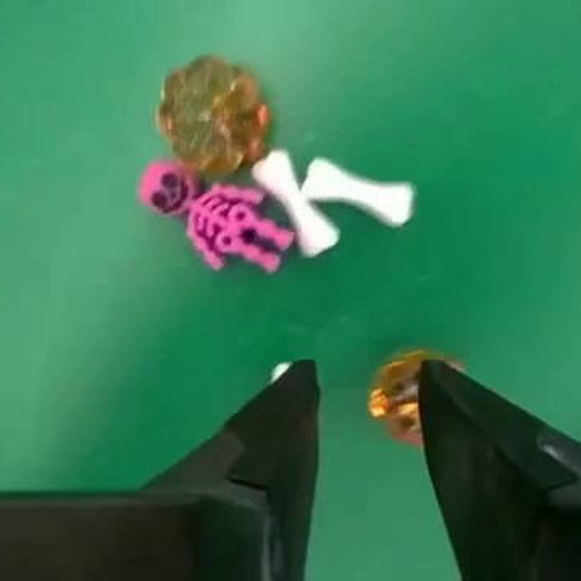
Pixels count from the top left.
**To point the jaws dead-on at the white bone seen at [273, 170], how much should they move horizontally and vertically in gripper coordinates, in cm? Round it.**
2 left, 4 up

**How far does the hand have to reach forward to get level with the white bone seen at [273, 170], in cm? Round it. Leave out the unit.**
2

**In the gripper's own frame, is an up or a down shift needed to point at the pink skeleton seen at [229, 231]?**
up

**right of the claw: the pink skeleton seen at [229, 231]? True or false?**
false

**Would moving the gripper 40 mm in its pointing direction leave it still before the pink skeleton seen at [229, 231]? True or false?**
false

